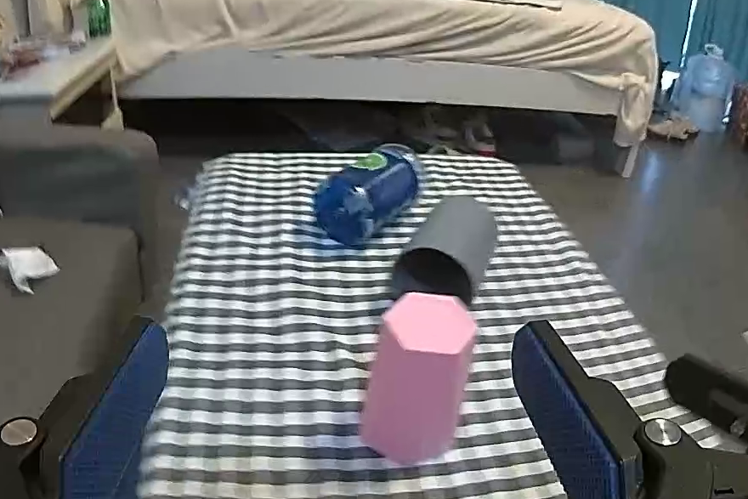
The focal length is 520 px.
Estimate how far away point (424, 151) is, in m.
1.89
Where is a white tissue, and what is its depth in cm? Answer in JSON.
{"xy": [29, 263], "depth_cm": 69.1}
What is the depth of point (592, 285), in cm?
45.9
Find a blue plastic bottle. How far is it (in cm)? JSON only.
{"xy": [355, 201], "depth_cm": 47.4}
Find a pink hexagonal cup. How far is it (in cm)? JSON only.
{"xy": [426, 339], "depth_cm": 26.7}
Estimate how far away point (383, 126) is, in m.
2.05
